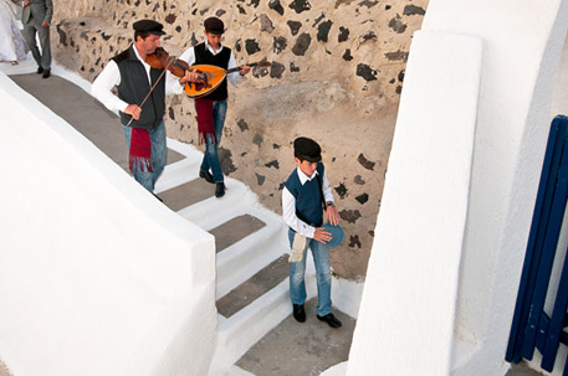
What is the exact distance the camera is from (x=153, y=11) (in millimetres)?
7287

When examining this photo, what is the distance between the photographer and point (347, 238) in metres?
4.58

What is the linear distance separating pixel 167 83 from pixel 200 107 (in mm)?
647

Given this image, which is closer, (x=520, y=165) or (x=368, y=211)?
(x=520, y=165)

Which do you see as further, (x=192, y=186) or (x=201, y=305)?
(x=192, y=186)

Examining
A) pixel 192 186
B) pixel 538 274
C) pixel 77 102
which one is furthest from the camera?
pixel 77 102

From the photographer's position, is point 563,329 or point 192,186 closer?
point 563,329

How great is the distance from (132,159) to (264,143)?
1.70 meters

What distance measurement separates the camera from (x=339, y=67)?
195 inches

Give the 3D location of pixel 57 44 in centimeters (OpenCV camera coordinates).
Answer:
(-425, -275, 862)

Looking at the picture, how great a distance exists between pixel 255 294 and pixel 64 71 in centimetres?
621

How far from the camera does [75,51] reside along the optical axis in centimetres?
818

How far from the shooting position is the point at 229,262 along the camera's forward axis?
4307mm

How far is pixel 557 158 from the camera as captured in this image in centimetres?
272

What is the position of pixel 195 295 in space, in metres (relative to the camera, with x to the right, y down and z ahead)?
(-0.59, 0.72, 3.22)

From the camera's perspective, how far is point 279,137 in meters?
5.22

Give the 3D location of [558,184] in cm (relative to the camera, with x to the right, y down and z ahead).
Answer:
(170, -3, 275)

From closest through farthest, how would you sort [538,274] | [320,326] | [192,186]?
[538,274]
[320,326]
[192,186]

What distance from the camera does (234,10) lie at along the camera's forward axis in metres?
6.05

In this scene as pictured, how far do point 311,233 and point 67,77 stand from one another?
6429mm

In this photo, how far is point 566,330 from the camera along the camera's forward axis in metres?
2.98

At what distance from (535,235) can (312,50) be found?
3247 millimetres

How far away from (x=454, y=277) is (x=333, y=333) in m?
2.52
